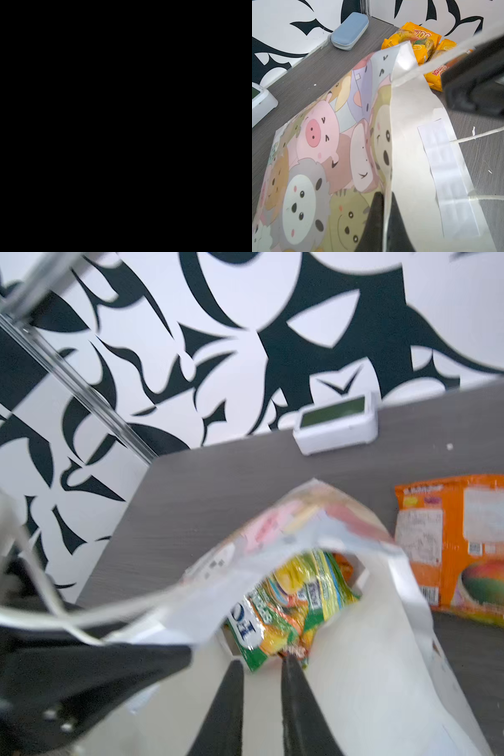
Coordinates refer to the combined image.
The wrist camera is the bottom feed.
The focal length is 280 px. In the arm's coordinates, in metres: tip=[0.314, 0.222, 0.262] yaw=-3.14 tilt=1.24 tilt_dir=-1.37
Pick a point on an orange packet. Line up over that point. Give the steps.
Orange packet: at (475, 549)
Going straight down, the gripper lands at: (396, 730)
Offset right in the image ≈ 0.121 m
Offset up in the image ≈ 0.132 m
Image right, in the arm's axes = (cos(yaw), sin(yaw)) = (cos(-3.14), sin(-3.14)) = (-1.000, -0.002)
Image up, in the arm's axes = (-sin(yaw), cos(yaw)) = (0.002, -1.000)
Move = offset right * image right + offset up * image up = 0.121 * (-1.000, -0.002) + 0.132 * (0.002, -1.000) = (-0.121, -0.132) m
New position = tip + move = (0.314, 0.222) + (-0.121, -0.132) = (0.193, 0.090) m
Distance to move = sqrt((-0.121)^2 + (-0.132)^2) = 0.179 m
Lined up before moving (within 0.02 m)? 0.179 >= 0.02, so no
